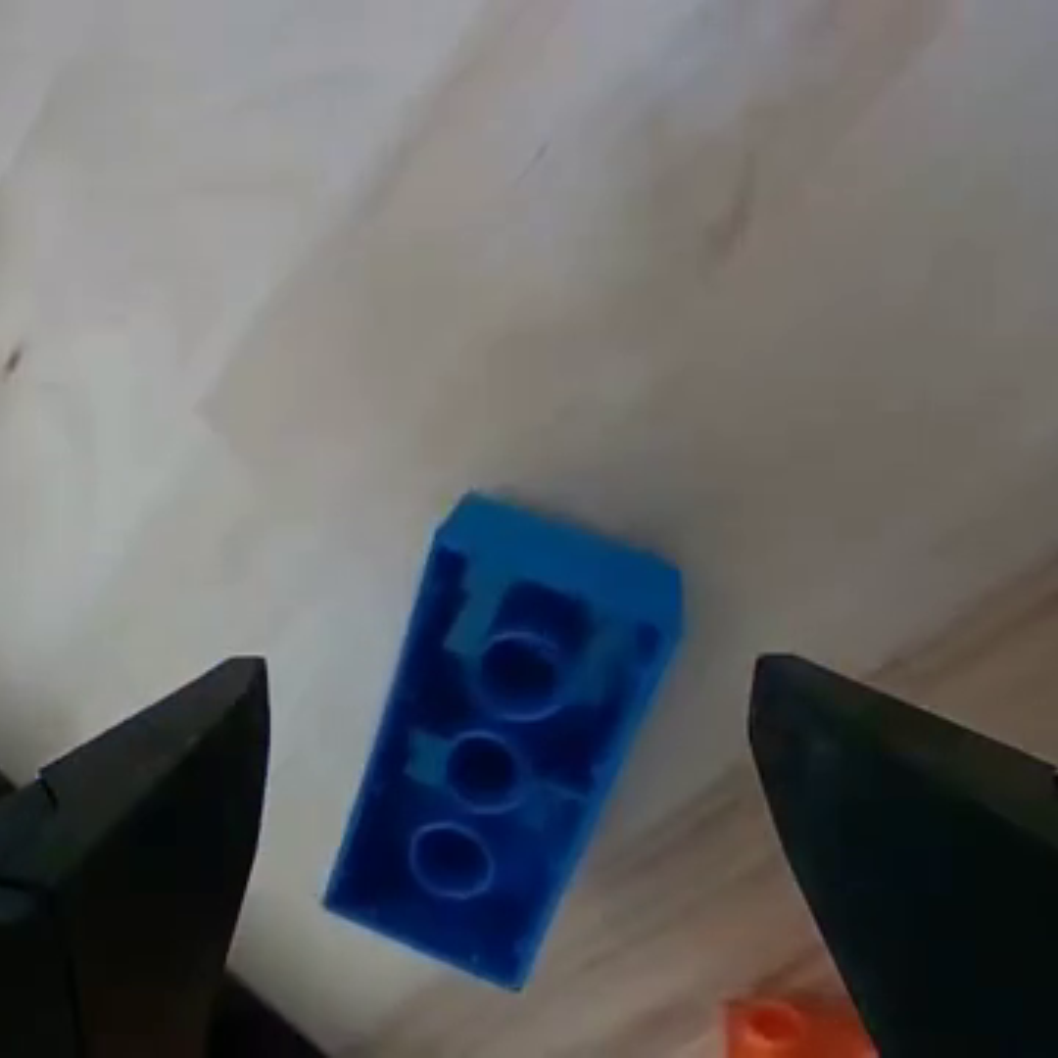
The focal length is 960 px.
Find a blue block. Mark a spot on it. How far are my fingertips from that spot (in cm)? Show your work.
Where the fingertips would meet: pixel (509, 705), depth ≈ 11.0 cm
Blue block: pixel (545, 618), depth ≈ 12.3 cm
Forward = object depth - fingertip depth = 12.3 - 11.0 = 1.3 cm
Right of the fingertips ≈ 0.6 cm
Down from the fingertips ≈ -0.9 cm
Distance = sqrt(forward^2 + right^2 + down^2) = sqrt(1.3^2 + 0.6^2 + (-0.9)^2) = 1.7 cm
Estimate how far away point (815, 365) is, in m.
0.125
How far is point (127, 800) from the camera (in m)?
0.070
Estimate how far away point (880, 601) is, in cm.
13.3
